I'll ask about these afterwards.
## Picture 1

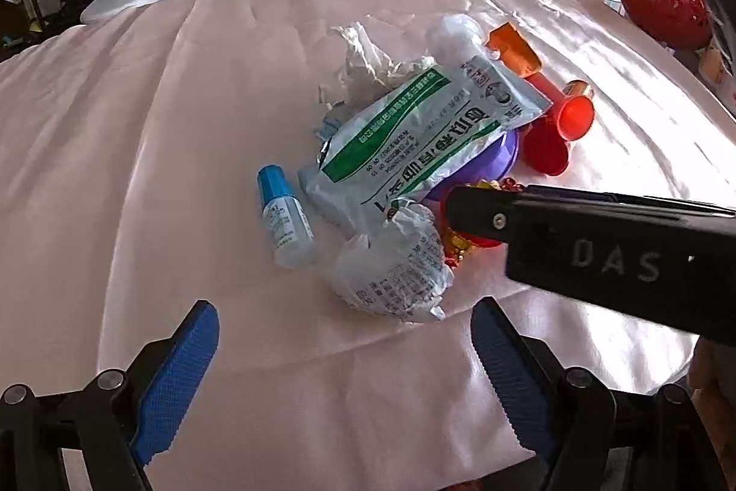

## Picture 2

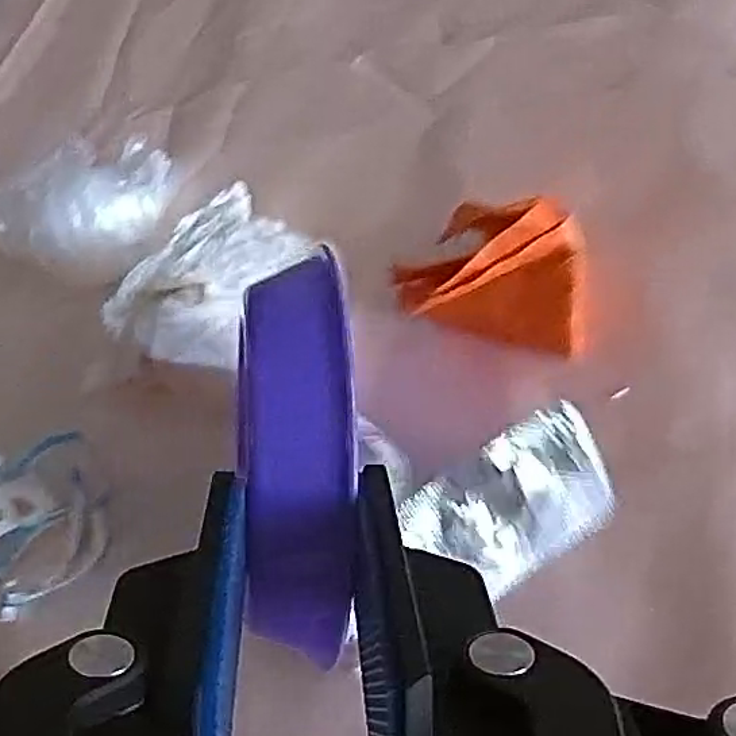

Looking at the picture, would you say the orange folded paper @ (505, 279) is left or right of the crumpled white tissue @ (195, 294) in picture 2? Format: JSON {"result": "right"}
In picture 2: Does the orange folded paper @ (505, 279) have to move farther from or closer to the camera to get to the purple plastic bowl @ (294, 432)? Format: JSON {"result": "closer"}
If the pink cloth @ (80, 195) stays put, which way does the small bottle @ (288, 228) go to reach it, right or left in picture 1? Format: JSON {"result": "left"}
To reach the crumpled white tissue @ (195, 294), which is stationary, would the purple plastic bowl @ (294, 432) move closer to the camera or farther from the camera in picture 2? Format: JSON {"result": "farther"}
